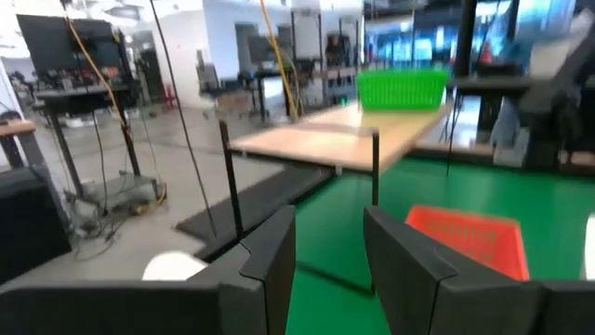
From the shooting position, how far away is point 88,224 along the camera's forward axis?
7.776 ft

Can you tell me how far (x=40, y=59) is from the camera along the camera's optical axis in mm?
2075

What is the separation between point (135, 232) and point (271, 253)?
2.602 m

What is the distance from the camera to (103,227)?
2397 mm

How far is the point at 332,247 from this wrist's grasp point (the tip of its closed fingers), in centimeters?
31.2

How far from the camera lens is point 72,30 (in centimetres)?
214.1

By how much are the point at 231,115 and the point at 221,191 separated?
2.645 metres

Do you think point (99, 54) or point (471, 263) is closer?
point (471, 263)

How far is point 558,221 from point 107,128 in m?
4.519

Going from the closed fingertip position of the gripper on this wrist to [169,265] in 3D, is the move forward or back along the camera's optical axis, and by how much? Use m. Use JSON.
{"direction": "forward", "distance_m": 0.157}

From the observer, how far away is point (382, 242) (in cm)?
8.6

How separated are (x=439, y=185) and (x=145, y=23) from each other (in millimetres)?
5419

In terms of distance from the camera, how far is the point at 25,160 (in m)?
2.194

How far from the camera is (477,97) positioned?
37.82 inches

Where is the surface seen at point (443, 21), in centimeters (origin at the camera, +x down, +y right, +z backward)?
(-198.3, 192.2, -398.4)

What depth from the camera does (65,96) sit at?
2.398m

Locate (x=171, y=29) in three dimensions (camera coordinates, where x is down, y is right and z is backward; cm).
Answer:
(-241.8, -220.1, -512.2)

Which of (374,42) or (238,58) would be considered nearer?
(374,42)

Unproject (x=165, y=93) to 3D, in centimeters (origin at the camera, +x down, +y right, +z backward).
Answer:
(-127.8, -224.0, -497.8)

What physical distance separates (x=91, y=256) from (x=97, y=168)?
149.7cm

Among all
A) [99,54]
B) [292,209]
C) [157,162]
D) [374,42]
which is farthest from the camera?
[374,42]

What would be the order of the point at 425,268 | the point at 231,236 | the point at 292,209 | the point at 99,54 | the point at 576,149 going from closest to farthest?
the point at 425,268 < the point at 292,209 < the point at 231,236 < the point at 576,149 < the point at 99,54

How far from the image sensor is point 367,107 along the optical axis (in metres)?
0.532

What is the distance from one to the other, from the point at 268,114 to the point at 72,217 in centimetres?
309.2

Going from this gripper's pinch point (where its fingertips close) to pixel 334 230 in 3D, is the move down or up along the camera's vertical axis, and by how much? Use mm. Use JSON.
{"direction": "down", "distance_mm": 69}

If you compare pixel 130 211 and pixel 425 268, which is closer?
pixel 425 268

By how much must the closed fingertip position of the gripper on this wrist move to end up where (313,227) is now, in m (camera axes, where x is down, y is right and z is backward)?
(0.067, 0.011, -0.349)
